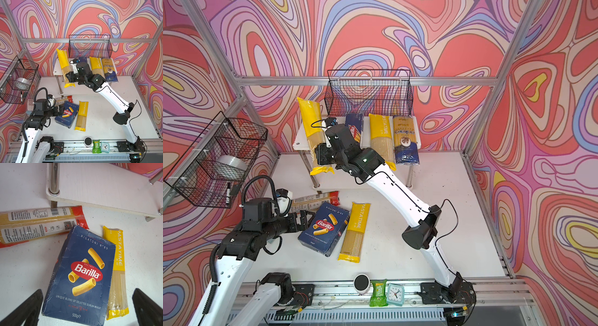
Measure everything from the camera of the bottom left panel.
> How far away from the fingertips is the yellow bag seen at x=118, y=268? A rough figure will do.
Right now, the yellow bag seen at x=118, y=268 is 24 centimetres from the gripper tips.
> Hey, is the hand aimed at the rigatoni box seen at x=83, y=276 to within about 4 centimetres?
no
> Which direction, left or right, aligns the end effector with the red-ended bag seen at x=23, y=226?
To reach the red-ended bag seen at x=23, y=226, the hand has to go left.
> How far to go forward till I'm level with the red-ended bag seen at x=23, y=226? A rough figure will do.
The along-axis distance from the fingertips to the red-ended bag seen at x=23, y=226 works out to 17 centimetres.
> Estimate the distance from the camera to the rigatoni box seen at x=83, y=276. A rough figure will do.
Measured from the camera, the rigatoni box seen at x=83, y=276 is 22 centimetres away.
